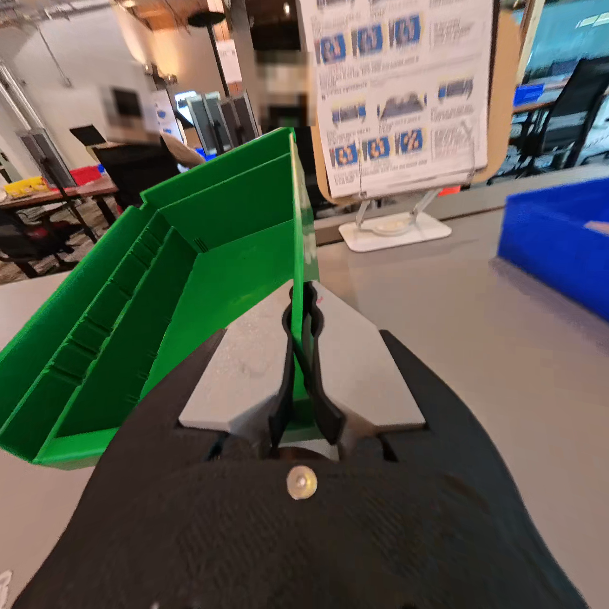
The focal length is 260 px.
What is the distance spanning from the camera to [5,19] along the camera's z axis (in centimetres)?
376.8

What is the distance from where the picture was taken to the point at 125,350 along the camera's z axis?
229 mm

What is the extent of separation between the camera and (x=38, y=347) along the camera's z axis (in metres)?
0.178

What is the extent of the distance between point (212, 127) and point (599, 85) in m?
3.107

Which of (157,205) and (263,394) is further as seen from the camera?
(157,205)

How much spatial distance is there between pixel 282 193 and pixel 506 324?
337 millimetres

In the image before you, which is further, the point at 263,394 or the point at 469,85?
the point at 469,85

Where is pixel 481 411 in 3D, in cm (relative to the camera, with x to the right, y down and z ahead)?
(17.7, 10.7, 25.6)

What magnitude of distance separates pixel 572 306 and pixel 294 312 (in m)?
0.437

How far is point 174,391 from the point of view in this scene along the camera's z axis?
72 mm

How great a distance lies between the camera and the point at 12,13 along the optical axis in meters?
3.721

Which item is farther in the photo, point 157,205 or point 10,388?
point 157,205

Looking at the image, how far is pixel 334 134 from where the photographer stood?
436 mm

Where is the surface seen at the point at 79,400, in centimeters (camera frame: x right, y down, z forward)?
(-16.4, 7.0, 18.6)

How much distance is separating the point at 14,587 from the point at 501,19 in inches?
34.01

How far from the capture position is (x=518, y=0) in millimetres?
4418

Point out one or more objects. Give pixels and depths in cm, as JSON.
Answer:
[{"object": "green bin", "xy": [230, 211], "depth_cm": 32.7}]

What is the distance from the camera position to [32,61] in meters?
4.551
